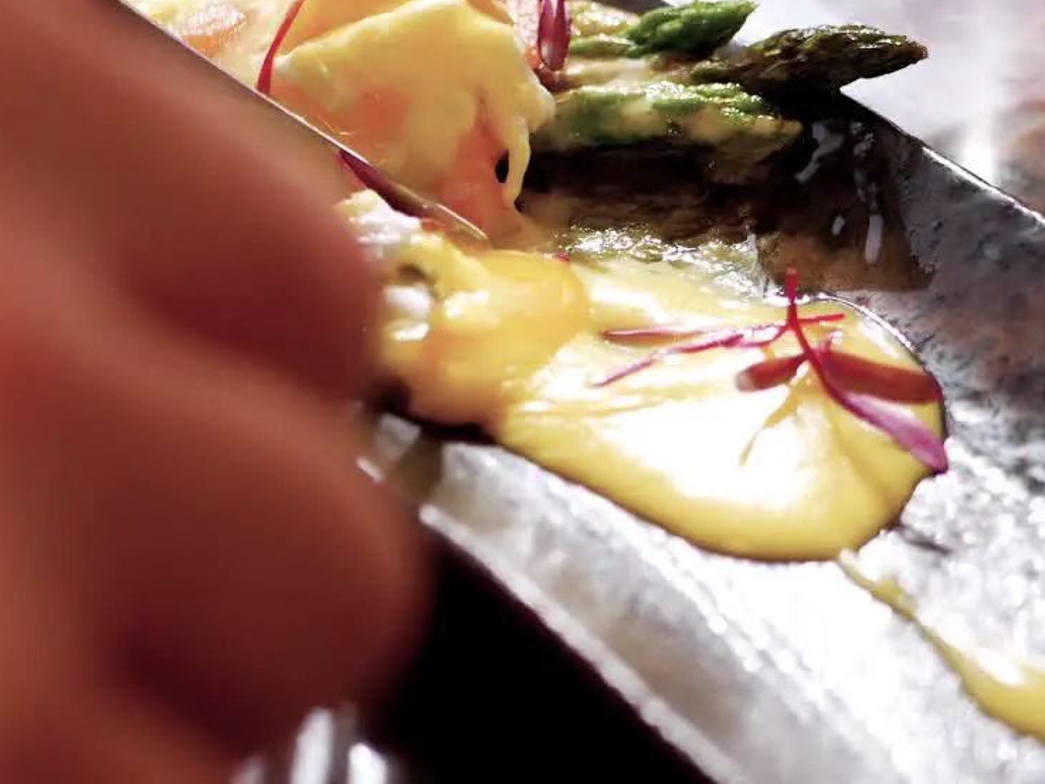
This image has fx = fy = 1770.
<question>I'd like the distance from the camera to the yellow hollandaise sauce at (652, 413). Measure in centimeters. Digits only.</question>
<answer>23.6</answer>
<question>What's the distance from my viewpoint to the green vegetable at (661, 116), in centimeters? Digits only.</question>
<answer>27.7</answer>
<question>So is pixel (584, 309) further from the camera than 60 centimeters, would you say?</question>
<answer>no</answer>
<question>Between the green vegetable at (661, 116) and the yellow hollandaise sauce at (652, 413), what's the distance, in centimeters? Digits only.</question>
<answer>6.0</answer>
